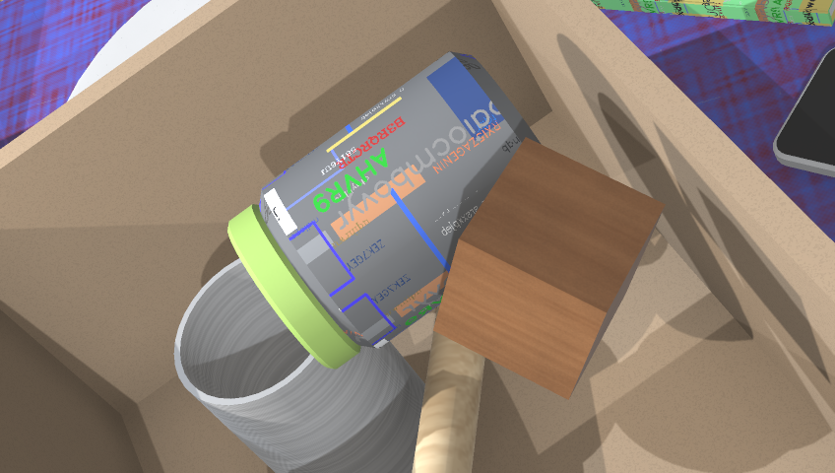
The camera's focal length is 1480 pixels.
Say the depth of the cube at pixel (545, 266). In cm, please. about 47.5 centimeters
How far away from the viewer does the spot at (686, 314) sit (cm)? about 66.2 centimeters
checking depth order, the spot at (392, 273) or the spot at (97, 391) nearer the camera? the spot at (392, 273)
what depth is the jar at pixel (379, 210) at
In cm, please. about 53.9 centimeters
